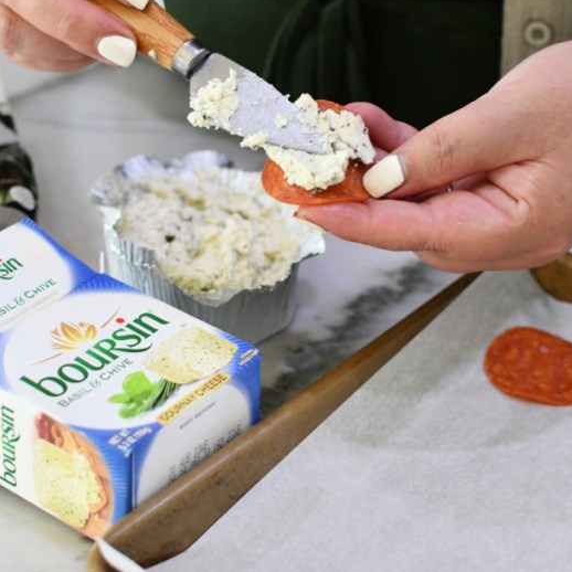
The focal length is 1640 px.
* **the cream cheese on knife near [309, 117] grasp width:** 33 mm.
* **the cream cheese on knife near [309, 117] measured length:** 70 mm.
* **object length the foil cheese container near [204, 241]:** 89 mm.
